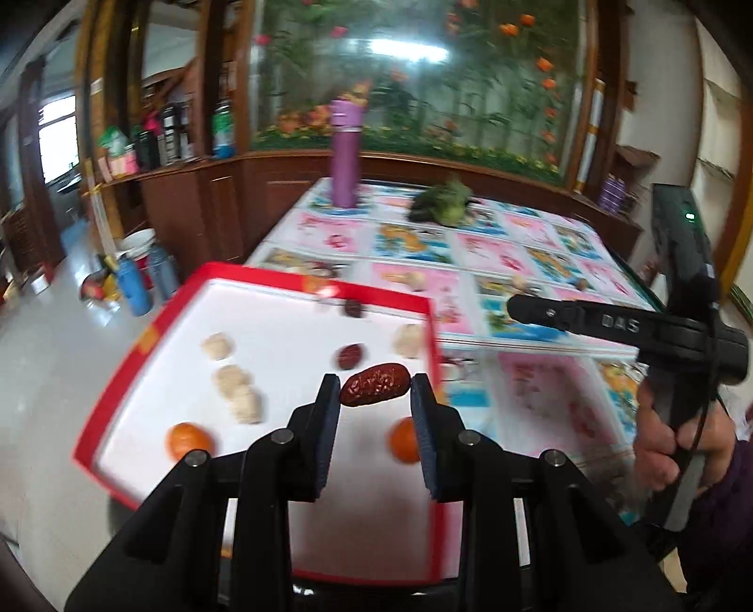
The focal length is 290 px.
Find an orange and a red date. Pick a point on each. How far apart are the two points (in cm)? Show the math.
Orange: pixel (187, 436), depth ≈ 14.5 cm
Red date: pixel (380, 383), depth ≈ 12.0 cm
Offset across the image ≈ 13.3 cm
Depth offset = 14.5 - 12.0 = 2.5 cm
Total distance = √(offset across the image² + depth offset²) = √(13.3² + 2.5²) = 13.5 cm
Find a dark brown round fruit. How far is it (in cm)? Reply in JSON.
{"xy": [348, 356], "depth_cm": 24.0}
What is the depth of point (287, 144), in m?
1.220
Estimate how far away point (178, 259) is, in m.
1.400
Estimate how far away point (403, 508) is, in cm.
15.7
